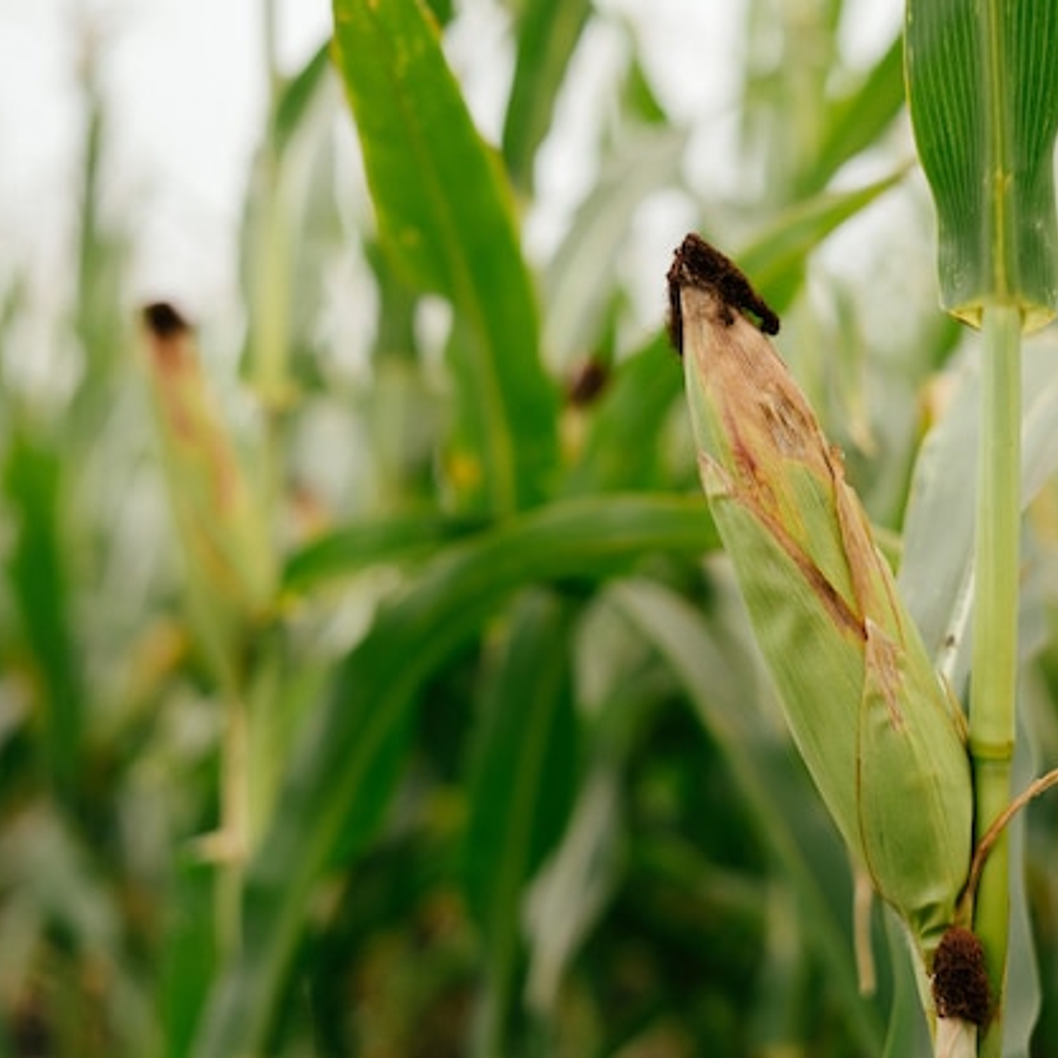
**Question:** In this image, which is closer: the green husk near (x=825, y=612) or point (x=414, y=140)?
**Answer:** The green husk near (x=825, y=612).

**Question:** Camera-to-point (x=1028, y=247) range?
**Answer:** 57.4 centimeters.

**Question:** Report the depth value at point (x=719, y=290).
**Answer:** 56.7 centimeters.

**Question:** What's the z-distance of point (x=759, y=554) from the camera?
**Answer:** 55.2 centimeters.

